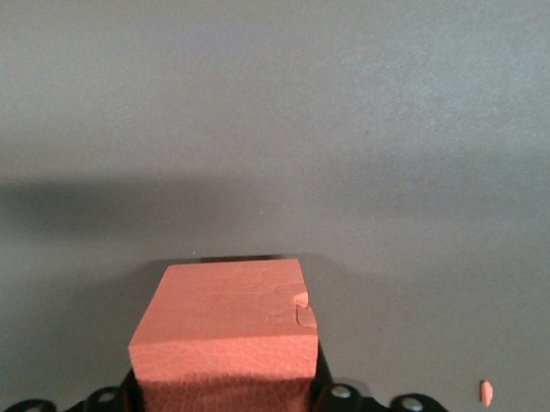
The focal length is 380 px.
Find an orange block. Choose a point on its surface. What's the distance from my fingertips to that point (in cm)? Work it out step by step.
Where the fingertips would meet: pixel (234, 356), depth ≈ 16.4 cm
Orange block: pixel (224, 341), depth ≈ 11.6 cm
Ahead = object depth − fingertip depth = 11.6 − 16.4 = -4.8 cm
Right of the fingertips ≈ 0.0 cm
Down from the fingertips ≈ -2.2 cm
Straight-line distance = √(ahead² + right² + down²) = √((-4.8)² + 0.0² + (-2.2)²) = 5.3 cm
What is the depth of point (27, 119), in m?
0.185
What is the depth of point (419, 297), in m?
0.193
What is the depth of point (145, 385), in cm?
12.4
